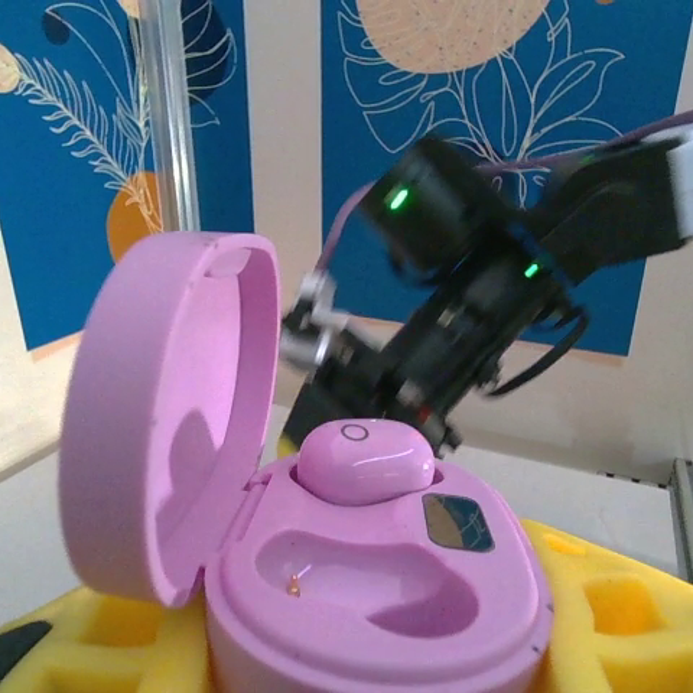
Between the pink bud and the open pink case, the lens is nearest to the open pink case.
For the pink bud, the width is 21mm.
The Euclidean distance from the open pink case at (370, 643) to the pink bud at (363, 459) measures 30mm.
